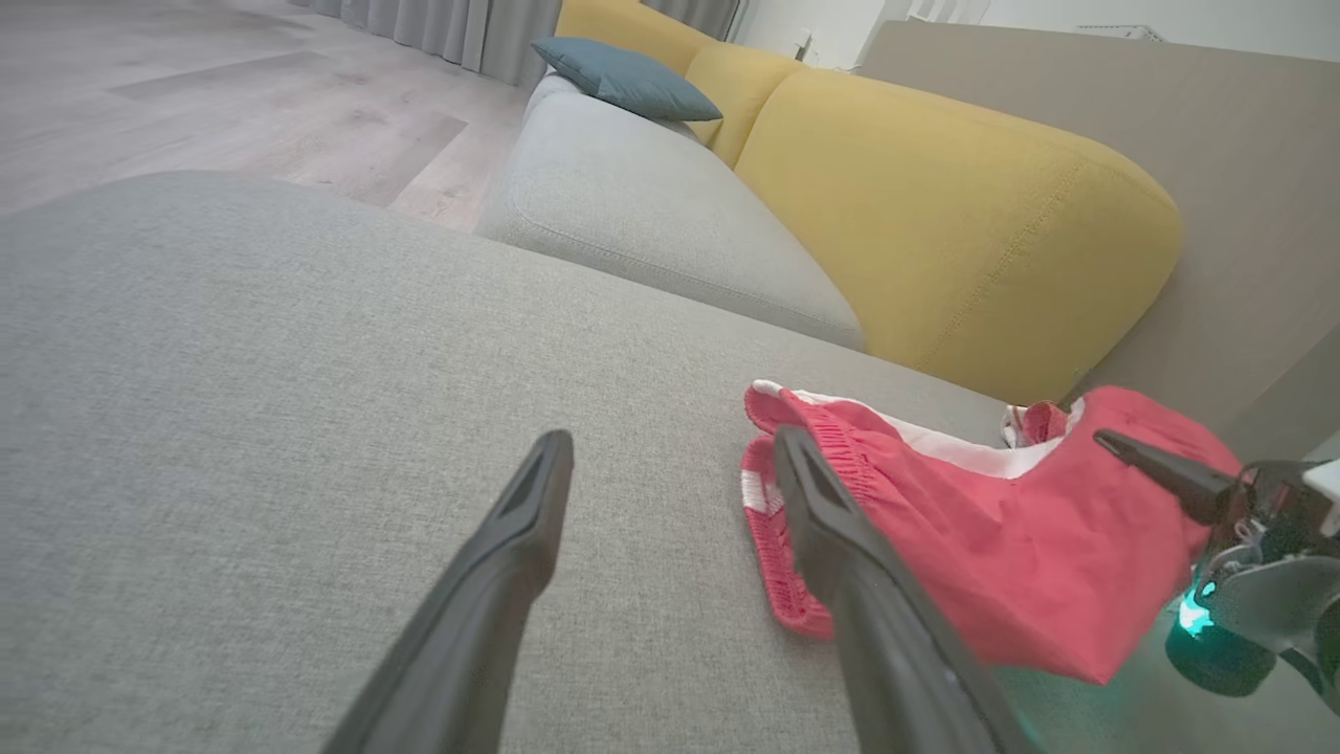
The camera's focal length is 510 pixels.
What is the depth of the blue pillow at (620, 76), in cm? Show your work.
Actual size ≈ 66.3 cm
Endpoints: (533, 42), (721, 116)
Size in pixels = √((721 − 533)² + (116 − 42)²) = 202 px
Depth = focal length × actual size / size in pixels = 510 × 66.3 / 202 = 167.4 cm
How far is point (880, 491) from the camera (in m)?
0.209
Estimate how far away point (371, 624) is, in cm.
16.0
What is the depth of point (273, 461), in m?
0.187
